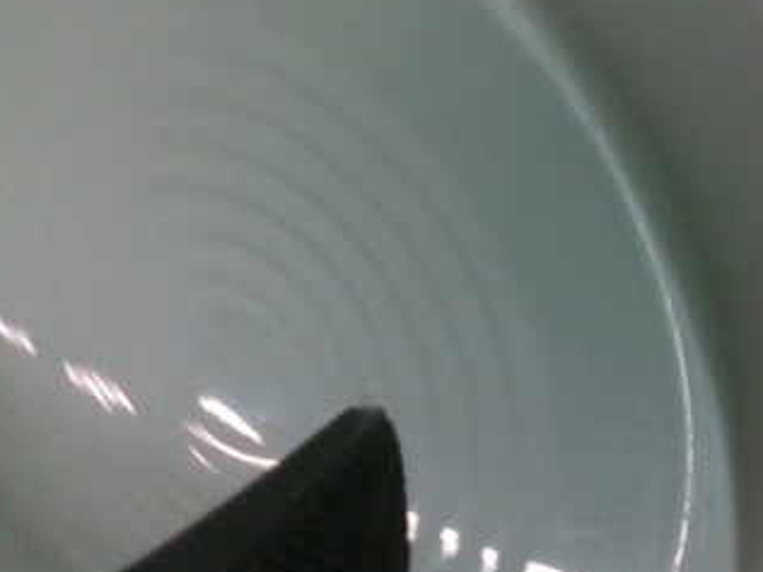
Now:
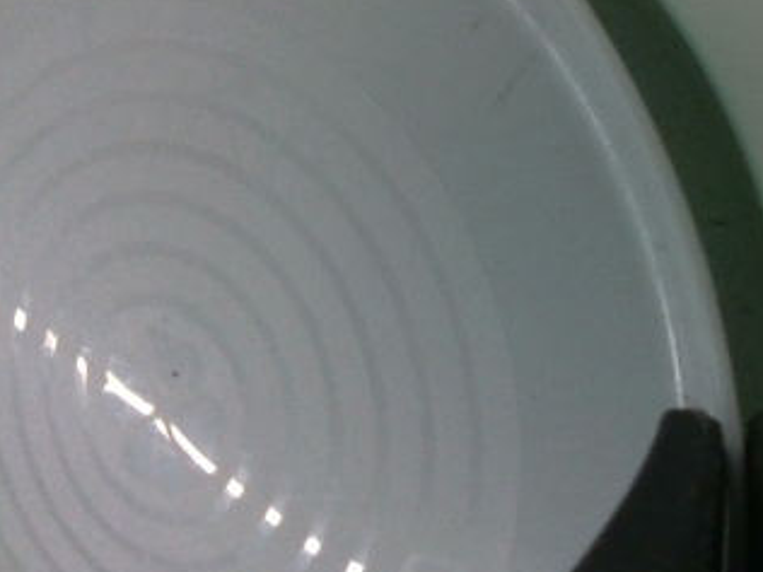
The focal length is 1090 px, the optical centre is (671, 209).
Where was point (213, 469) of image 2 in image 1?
hidden
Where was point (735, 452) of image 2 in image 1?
on the gripper
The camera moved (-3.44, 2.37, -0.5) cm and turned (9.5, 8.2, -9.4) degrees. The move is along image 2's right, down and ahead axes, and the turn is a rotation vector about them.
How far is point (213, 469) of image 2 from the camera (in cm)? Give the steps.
Same point in image 1: hidden, so can't triangulate
Depth ≈ 17.1 cm
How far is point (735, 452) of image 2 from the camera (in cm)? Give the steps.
Same point in image 1: it moves with the camera, so can't triangulate
Depth ≈ 15.5 cm
